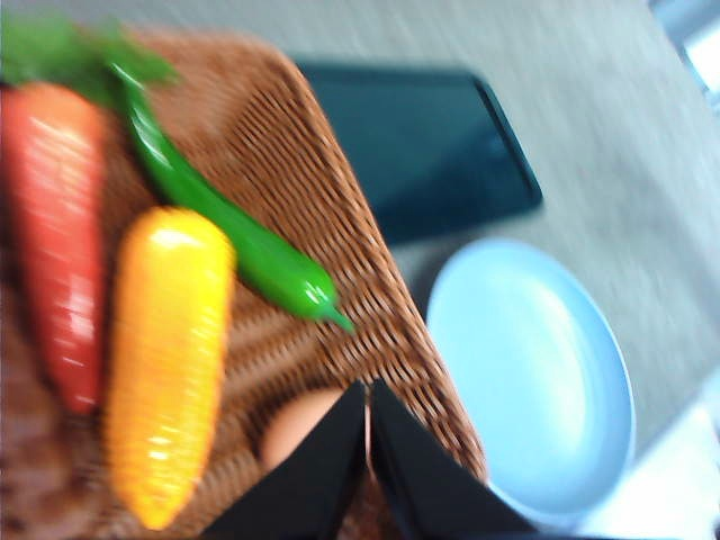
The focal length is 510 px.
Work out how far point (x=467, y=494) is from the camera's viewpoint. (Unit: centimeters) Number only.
7.6
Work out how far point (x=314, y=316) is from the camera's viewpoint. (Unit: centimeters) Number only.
27.7
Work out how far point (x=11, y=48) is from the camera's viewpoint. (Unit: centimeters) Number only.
22.0
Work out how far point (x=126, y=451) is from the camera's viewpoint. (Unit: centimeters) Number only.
19.7
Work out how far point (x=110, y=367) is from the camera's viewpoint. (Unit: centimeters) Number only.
21.8
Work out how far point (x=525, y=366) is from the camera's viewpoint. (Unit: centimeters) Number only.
40.0
